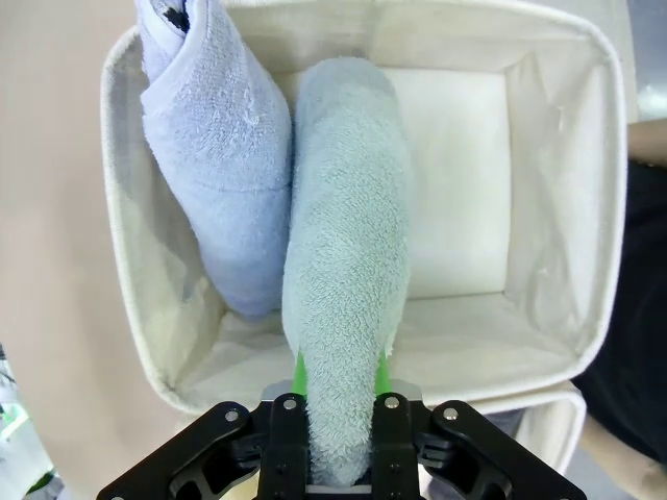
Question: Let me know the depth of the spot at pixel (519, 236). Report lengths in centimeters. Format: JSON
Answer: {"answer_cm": 29.0}

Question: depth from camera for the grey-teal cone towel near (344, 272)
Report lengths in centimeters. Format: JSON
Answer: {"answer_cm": 13.0}

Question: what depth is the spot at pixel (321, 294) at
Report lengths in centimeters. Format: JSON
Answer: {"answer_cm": 12.8}

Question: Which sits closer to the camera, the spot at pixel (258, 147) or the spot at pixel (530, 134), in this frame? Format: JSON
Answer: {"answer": "spot at pixel (258, 147)"}

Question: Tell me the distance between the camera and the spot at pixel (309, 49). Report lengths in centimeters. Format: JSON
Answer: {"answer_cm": 22.6}

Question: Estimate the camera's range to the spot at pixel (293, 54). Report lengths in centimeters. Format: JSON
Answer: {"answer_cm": 23.3}

